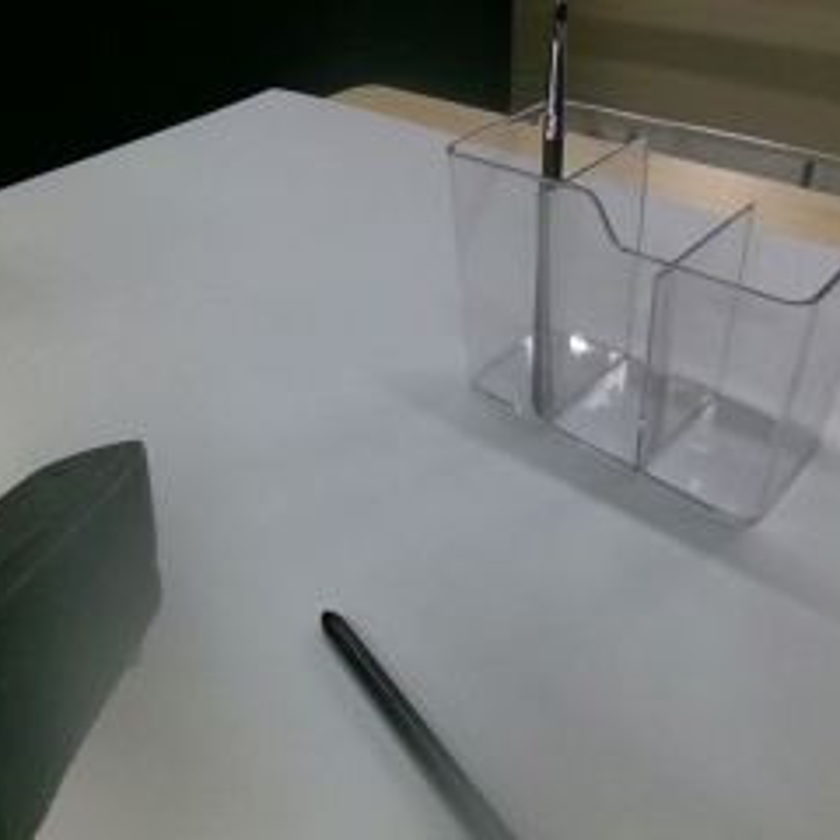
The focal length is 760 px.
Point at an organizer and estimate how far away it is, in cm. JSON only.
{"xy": [670, 271], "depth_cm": 21.3}
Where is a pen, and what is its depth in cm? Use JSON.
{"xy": [460, 792], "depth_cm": 18.9}
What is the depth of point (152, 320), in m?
0.38
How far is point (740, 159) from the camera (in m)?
0.24
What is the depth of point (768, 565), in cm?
23.5
